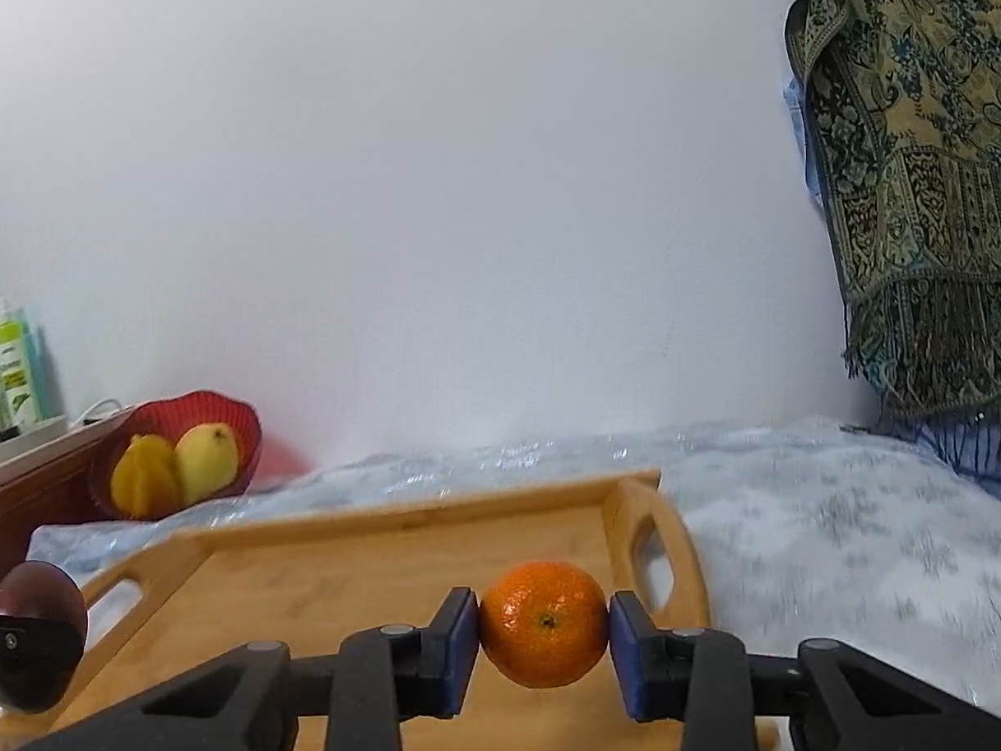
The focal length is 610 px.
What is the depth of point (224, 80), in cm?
60.6
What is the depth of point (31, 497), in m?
0.480
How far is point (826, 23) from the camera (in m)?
0.513
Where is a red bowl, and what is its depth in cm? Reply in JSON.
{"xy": [173, 417], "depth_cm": 66.5}
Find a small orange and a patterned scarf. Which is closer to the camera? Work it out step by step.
Small orange: pixel (544, 614), depth ~ 13.3 cm
Patterned scarf: pixel (996, 216), depth ~ 51.6 cm
Depths: 13.3 < 51.6
Closer: small orange
